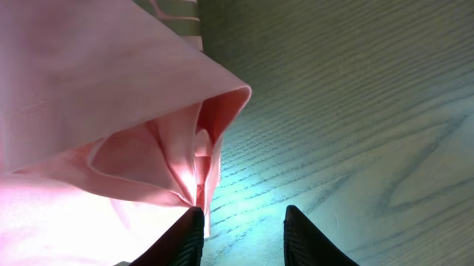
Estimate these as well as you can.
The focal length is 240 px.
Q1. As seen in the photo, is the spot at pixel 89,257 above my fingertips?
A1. No.

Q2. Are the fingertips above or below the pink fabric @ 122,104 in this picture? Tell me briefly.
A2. In the picture, the fingertips are below the pink fabric @ 122,104.

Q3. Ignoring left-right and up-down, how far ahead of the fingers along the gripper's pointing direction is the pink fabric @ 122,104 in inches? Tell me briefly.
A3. Close to 1.4 inches.

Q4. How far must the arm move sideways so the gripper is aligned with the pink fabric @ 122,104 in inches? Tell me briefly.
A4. Roughly 2.1 inches left for the pink fabric @ 122,104.

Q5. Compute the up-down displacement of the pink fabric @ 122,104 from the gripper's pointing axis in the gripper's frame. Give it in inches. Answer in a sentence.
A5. I'd say 1.4 inches up.

